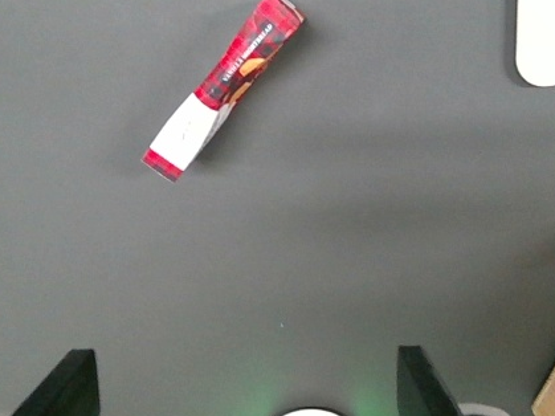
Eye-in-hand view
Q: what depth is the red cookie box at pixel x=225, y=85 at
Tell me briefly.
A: The depth of the red cookie box at pixel x=225, y=85 is 0.522 metres.
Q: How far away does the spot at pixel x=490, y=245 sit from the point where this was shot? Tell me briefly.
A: The spot at pixel x=490, y=245 is at a depth of 0.654 metres.
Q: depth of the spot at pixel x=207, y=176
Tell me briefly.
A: In this image, the depth of the spot at pixel x=207, y=176 is roughly 0.626 metres.
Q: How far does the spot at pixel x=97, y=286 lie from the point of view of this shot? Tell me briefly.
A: Along the camera's viewing axis, the spot at pixel x=97, y=286 is 0.690 metres out.
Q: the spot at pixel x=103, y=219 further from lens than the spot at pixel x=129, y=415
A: No
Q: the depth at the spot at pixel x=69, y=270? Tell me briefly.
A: Along the camera's viewing axis, the spot at pixel x=69, y=270 is 0.682 metres out.
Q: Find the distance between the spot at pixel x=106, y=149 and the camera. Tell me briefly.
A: In this image, the depth of the spot at pixel x=106, y=149 is roughly 0.615 metres.
